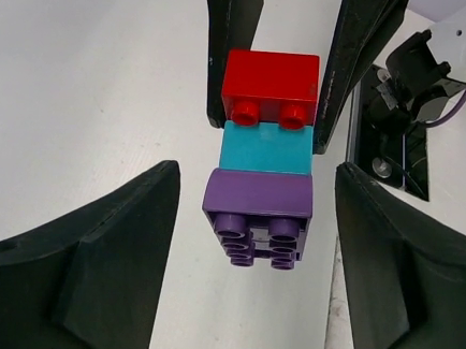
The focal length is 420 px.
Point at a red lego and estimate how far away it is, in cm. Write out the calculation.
Location: (270, 86)
Edges: (222, 86), (317, 93)
Span in pixels = √((317 − 222)² + (93 − 86)²) = 95 px
True span ≈ 3.1 cm
Depth = focal length × true span ÷ span in pixels = 420 × 3.1 ÷ 95 = 13.7 cm
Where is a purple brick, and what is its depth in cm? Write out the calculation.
Location: (258, 212)
Edges: (207, 216), (308, 223)
Span in pixels = √((308 − 207)² + (223 − 216)²) = 101 px
True span ≈ 3.0 cm
Depth = focal length × true span ÷ span in pixels = 420 × 3.0 ÷ 101 = 12.5 cm
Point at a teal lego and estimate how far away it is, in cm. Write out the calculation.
Location: (265, 147)
Edges: (222, 144), (311, 150)
Span in pixels = √((311 − 222)² + (150 − 144)²) = 89 px
True span ≈ 3.0 cm
Depth = focal length × true span ÷ span in pixels = 420 × 3.0 ÷ 89 = 14.2 cm
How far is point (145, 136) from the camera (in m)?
0.44
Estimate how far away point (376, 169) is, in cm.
53.6
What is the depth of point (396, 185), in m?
0.54
